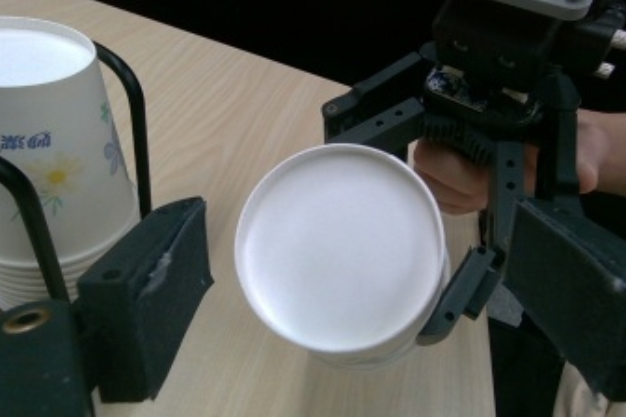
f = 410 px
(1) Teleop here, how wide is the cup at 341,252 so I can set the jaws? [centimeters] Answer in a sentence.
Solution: The real-world width of the cup at 341,252 is close to 5.3 cm.
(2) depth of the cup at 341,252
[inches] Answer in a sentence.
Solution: The estimated depth of the cup at 341,252 from the camera is 4.0 in.
